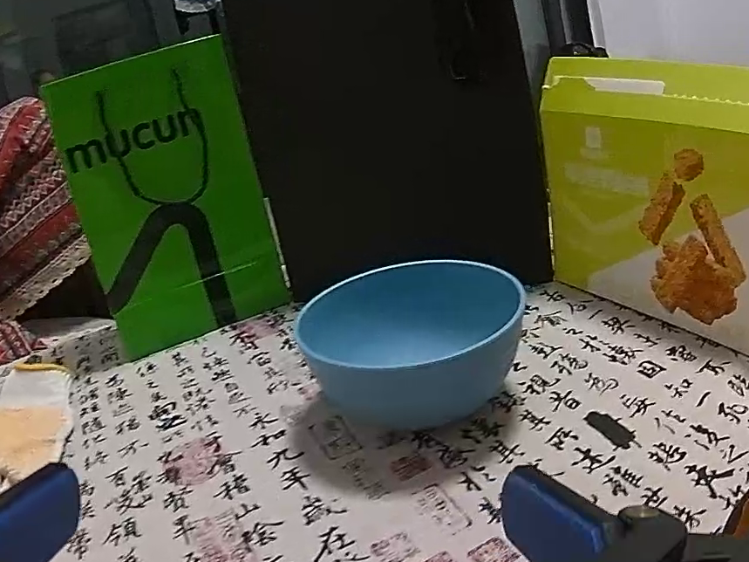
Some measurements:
The physical width of the green paper bag near (x=148, y=133) comes out to 17 cm.
Out of the lime snack box near (x=666, y=157) and the green paper bag near (x=148, y=133), the one further from the camera is the green paper bag.
